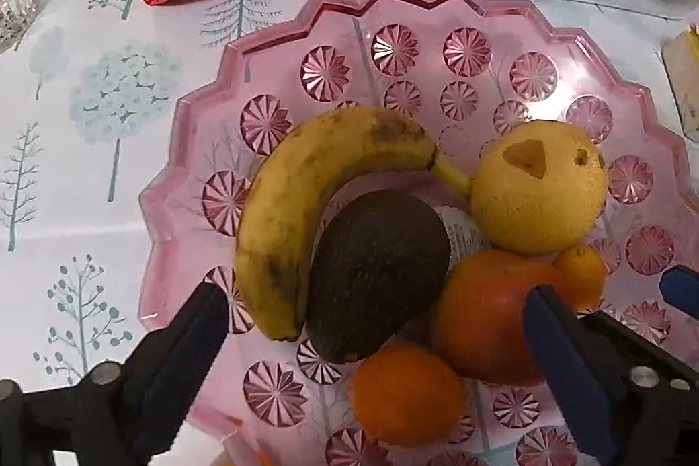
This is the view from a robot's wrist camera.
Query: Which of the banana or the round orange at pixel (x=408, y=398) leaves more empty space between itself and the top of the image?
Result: the round orange
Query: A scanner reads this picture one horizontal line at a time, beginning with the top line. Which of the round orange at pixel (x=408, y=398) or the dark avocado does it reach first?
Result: the dark avocado
